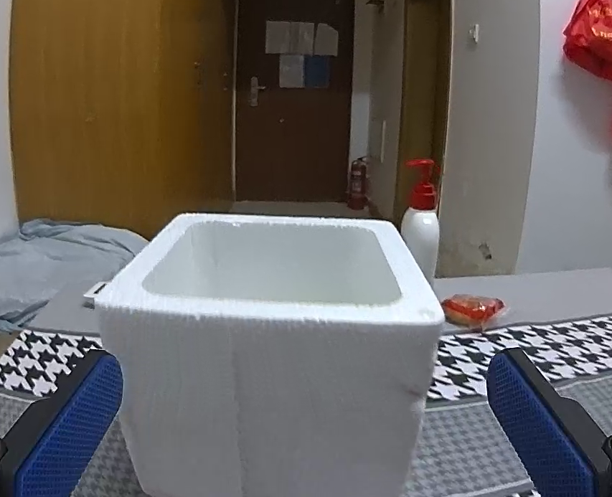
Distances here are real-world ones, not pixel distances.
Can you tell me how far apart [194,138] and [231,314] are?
198.5cm

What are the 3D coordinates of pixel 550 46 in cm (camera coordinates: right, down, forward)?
(84.3, -67.7, 123.0)

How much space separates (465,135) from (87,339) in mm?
1858

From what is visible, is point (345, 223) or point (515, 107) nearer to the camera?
point (345, 223)

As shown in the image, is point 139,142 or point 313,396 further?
point 139,142

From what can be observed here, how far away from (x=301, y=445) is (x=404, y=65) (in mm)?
2872

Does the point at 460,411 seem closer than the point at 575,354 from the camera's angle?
Yes

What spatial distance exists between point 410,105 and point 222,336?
2852 mm

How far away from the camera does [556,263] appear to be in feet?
4.93

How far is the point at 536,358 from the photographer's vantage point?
44.1 centimetres

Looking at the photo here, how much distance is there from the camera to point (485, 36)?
161.9 cm

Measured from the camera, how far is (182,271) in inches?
12.43

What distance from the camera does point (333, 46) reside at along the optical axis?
3632mm

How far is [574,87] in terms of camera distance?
1280 mm

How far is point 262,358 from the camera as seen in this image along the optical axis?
21.2 centimetres

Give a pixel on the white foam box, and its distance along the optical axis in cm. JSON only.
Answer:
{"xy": [270, 356], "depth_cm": 21.1}

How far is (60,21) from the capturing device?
1.20 metres

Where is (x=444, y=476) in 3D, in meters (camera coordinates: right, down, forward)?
(0.105, 0.176, 0.295)
